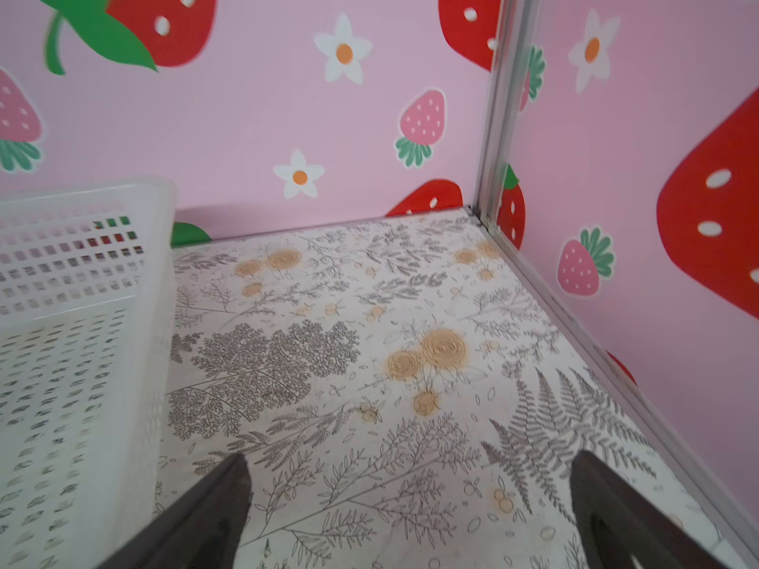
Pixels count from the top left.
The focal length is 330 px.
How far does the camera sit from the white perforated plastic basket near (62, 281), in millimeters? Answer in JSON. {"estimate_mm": 307}
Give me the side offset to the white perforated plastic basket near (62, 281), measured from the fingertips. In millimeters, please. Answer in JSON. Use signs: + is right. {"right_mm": -323}
